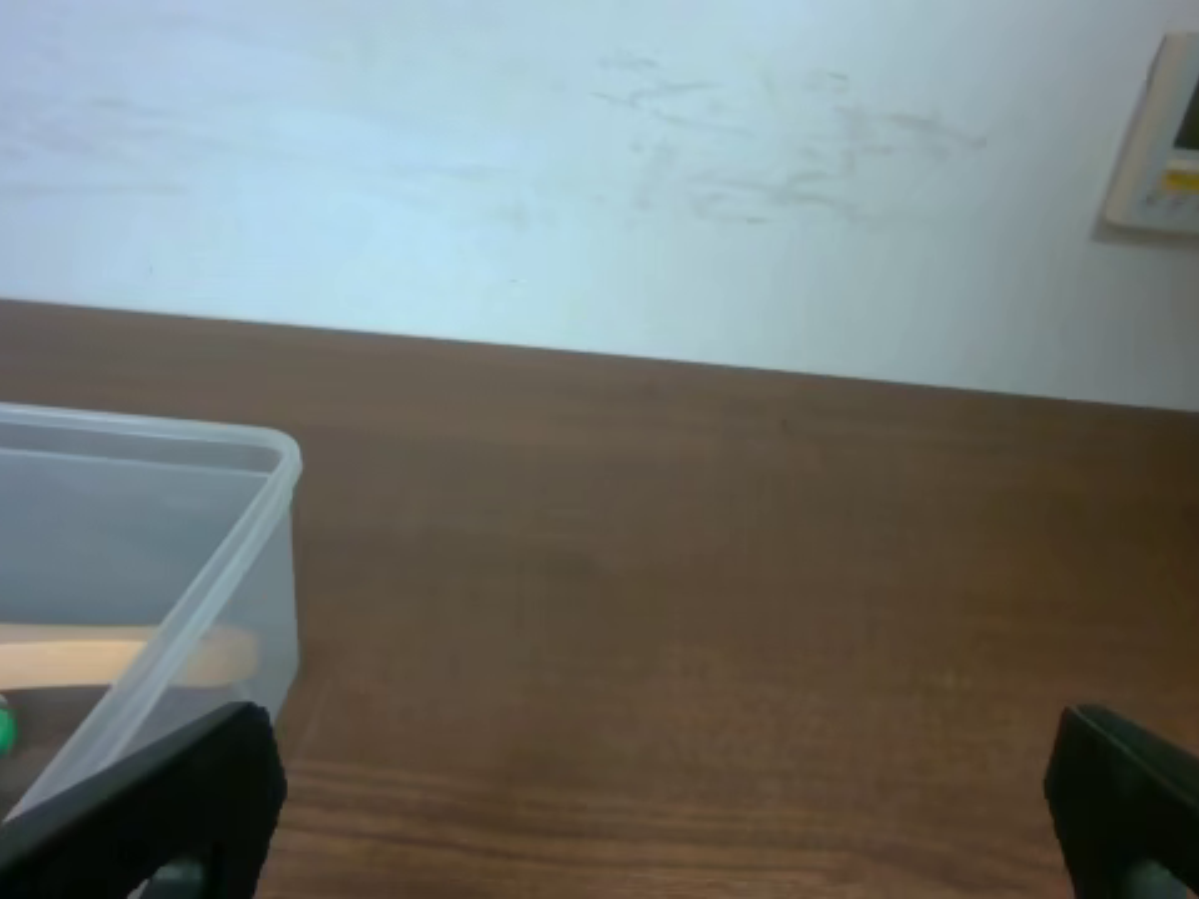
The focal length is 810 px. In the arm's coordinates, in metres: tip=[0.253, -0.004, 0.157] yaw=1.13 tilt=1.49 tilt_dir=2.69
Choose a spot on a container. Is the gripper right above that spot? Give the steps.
Container: pixel (58, 515)
Spot straight below the gripper: below the picture
Error right in the picture ≈ -0.211 m
Error up in the picture ≈ 0.177 m
Picture right, in the arm's axes = (cos(yaw), sin(yaw)) = (cos(1.13), sin(1.13)) = (0.427, 0.904)
Picture up, in the arm's axes = (-sin(yaw), cos(yaw)) = (-0.904, 0.427)
Move = error right × picture right + error up × picture up = -0.211 × (0.427, 0.904) + 0.177 × (-0.904, 0.427) = (-0.250, -0.115) m
Target = tip + move = (0.253, -0.004) + (-0.250, -0.115) = (0.003, -0.119) m
Distance to move = √((-0.250)² + (-0.115)²) = 0.275 m
Lined up (within 0.02 m)? 0.275 ≥ 0.02, so no
